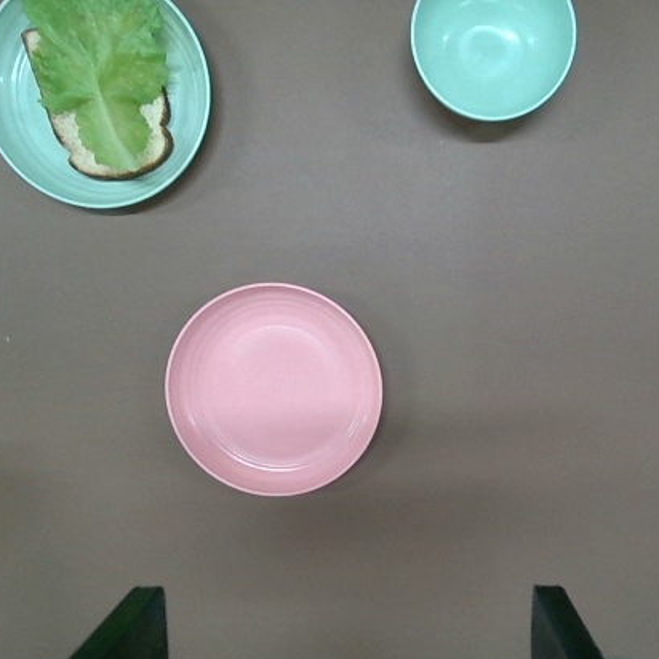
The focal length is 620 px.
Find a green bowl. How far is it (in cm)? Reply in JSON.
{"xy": [493, 37], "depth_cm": 53.6}
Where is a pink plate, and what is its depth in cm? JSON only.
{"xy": [274, 378], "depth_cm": 58.5}
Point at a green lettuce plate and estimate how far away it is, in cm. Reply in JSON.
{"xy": [18, 122], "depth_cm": 54.1}
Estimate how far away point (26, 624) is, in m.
0.620
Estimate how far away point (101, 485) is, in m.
0.601
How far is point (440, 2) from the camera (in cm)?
51.2
